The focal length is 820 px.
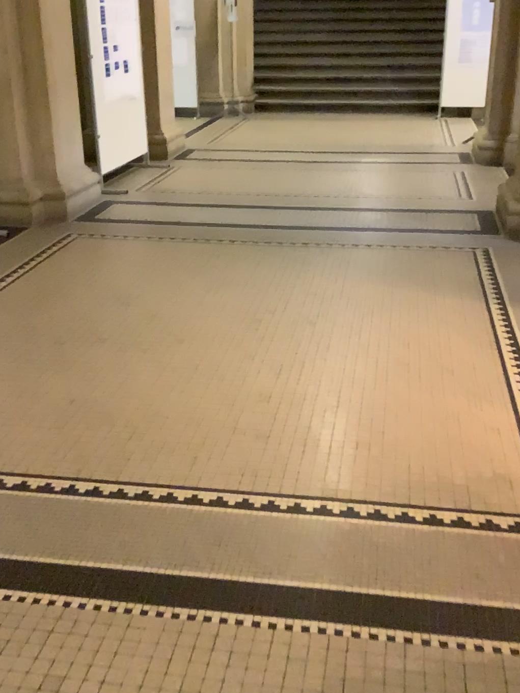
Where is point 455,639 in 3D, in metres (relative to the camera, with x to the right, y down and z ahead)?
(0.46, 0.69, 1.93)

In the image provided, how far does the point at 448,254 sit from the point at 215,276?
140 cm

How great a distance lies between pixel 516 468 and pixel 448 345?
1.00 meters

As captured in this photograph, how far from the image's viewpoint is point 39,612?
203 centimetres

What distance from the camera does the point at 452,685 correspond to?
1.80 metres

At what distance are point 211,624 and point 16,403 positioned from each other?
1480mm

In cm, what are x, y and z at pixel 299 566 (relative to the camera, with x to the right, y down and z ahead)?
(10, 59, 219)

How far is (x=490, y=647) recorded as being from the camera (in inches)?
75.0

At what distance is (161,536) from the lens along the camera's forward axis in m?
2.33

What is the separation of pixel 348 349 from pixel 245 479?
1.10 m

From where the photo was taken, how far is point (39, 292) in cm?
431

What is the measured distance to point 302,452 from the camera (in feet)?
9.05

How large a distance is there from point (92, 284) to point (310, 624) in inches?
111

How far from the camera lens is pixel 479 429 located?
287 cm

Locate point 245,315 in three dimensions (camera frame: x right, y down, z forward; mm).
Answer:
(-69, -152, 3949)

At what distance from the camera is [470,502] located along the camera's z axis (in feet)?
8.07

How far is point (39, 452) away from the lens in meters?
2.78
